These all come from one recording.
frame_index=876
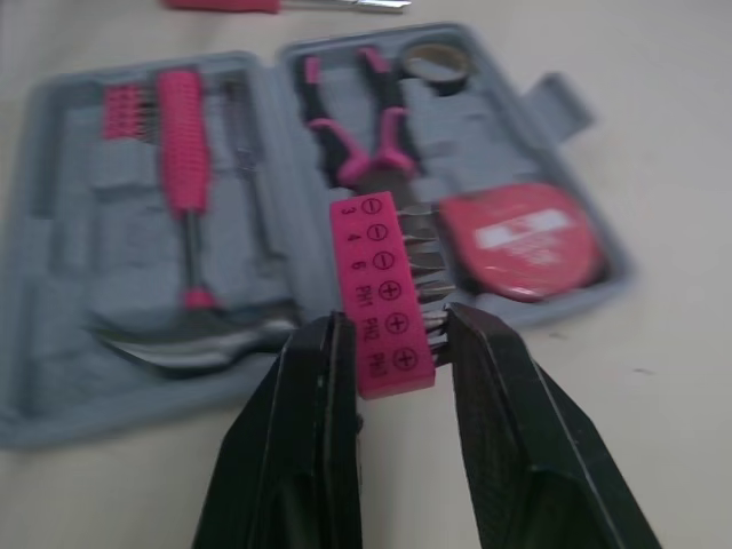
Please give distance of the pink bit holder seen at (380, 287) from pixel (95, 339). 128 mm
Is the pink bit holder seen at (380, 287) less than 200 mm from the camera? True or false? true
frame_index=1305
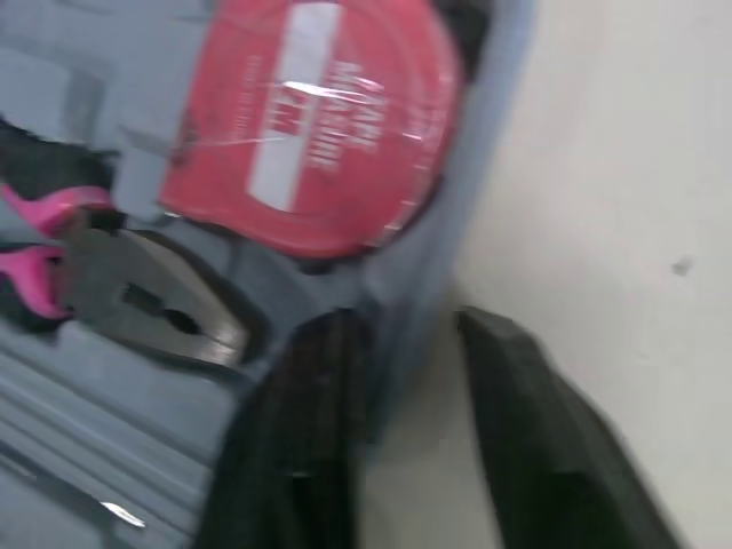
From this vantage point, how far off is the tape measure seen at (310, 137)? 92 mm
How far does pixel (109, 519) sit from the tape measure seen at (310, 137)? 111 mm
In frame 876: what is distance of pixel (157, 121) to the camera 229 mm
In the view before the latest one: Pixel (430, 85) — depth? 259 mm
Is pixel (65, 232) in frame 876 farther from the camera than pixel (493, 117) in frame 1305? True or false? true
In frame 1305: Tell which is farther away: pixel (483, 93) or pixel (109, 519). pixel (109, 519)
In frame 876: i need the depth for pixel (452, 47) 274 mm
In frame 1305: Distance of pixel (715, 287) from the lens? 95 mm
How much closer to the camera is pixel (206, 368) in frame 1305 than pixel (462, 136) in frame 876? 129 mm
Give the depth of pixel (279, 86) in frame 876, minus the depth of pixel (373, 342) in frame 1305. 146 mm
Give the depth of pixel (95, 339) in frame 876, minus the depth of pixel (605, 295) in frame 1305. 71 mm
